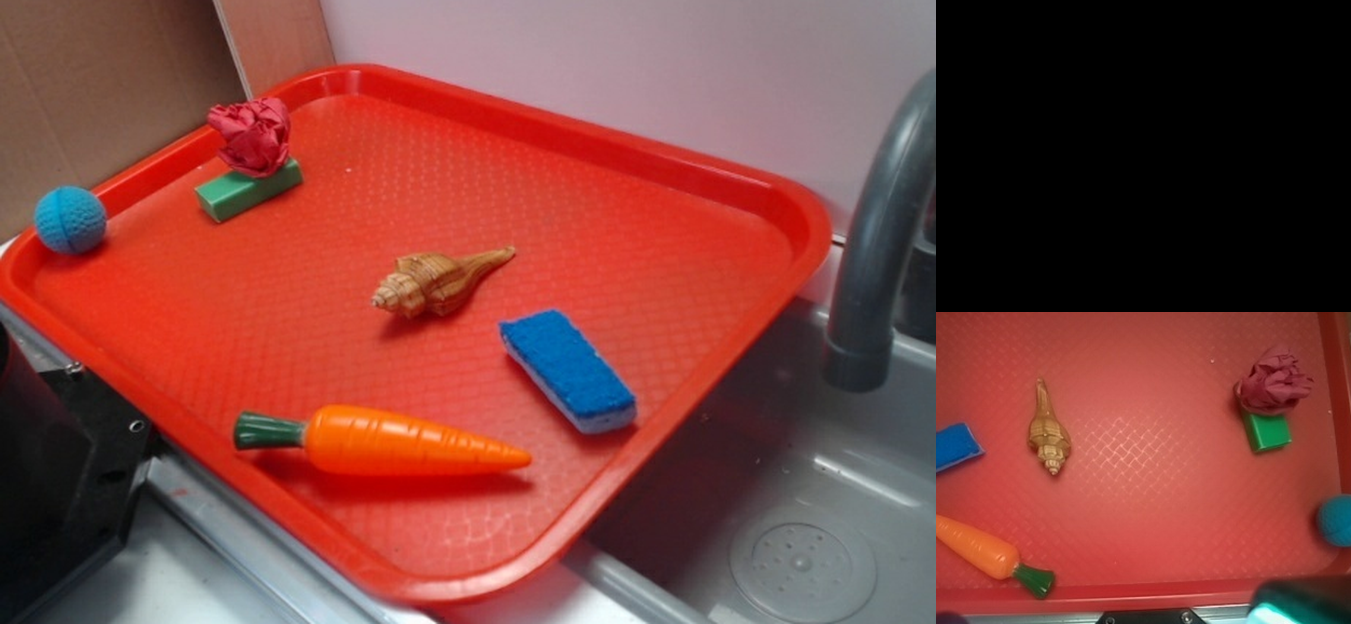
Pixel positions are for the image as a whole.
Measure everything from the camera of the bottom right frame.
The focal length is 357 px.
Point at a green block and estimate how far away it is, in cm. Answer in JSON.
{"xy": [1268, 432], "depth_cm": 28.3}
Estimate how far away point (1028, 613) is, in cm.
27.4
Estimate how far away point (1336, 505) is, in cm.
27.8
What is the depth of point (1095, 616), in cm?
28.3
